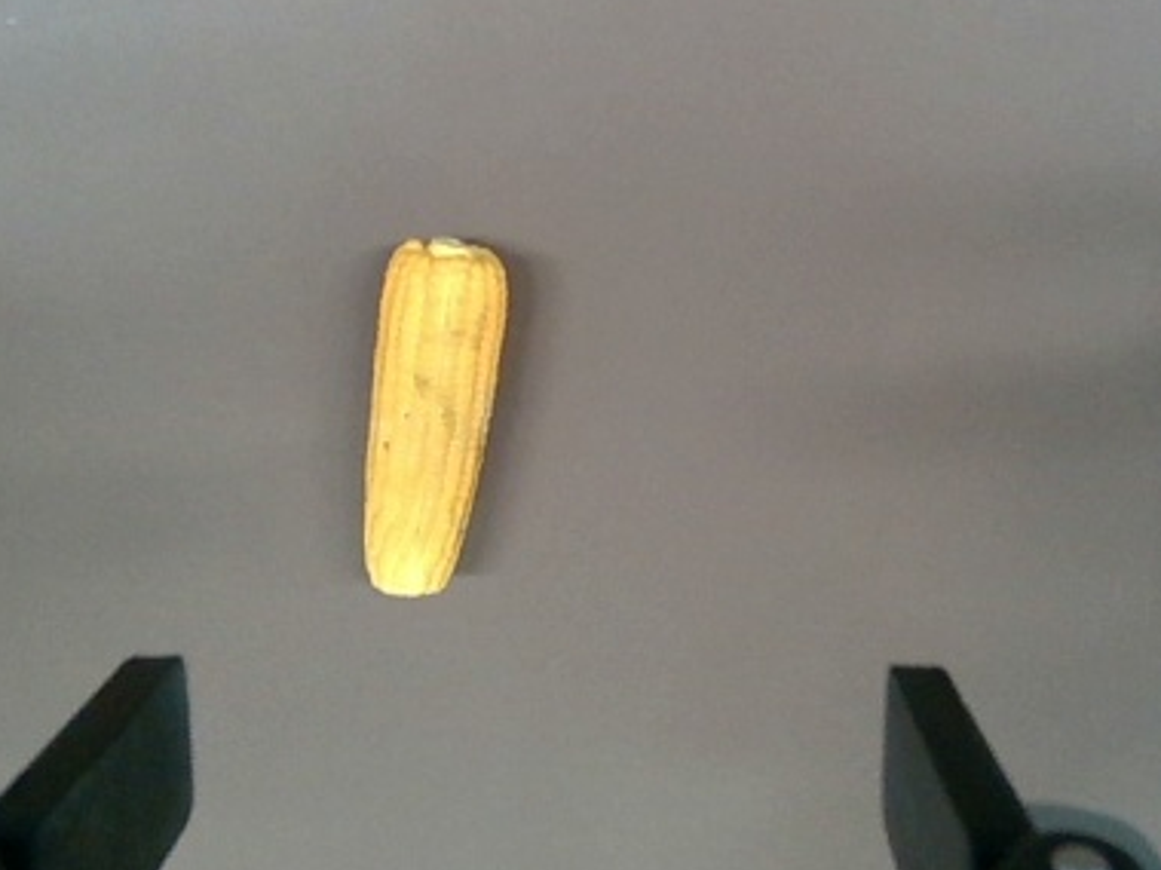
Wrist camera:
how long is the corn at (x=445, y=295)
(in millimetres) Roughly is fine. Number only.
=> 154
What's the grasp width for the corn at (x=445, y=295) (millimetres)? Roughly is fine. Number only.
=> 47
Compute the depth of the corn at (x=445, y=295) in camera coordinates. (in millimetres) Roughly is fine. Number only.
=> 470
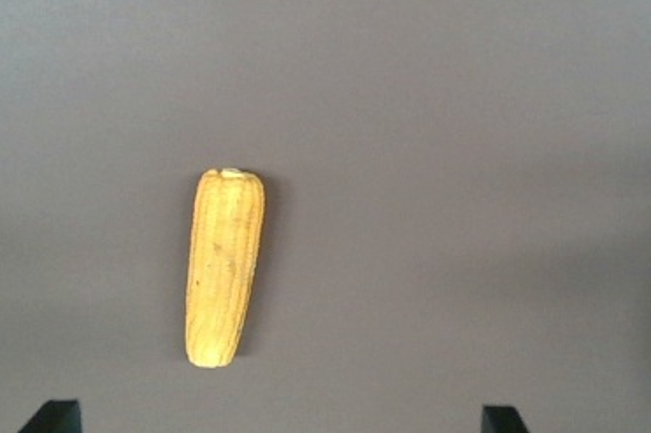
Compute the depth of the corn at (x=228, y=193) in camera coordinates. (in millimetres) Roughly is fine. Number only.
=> 490
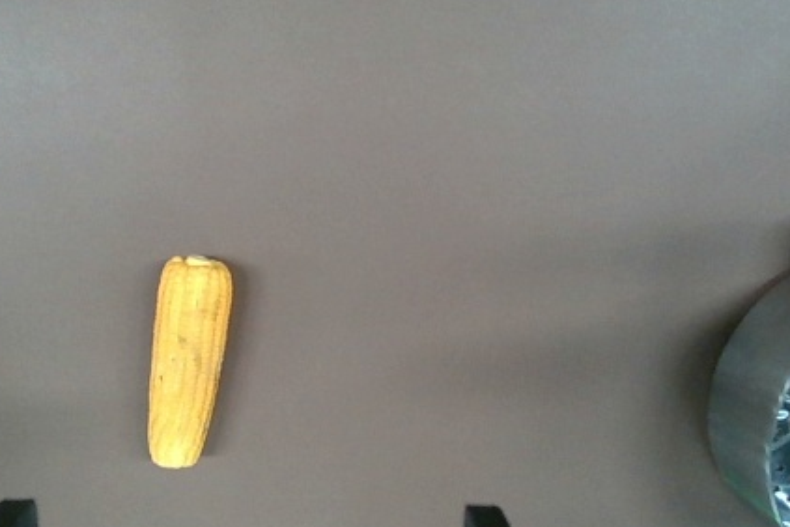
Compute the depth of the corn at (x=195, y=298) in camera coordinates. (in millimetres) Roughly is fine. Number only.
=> 489
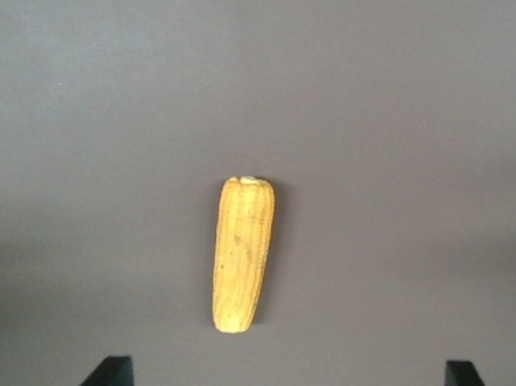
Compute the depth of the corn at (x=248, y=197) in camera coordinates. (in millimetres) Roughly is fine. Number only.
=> 485
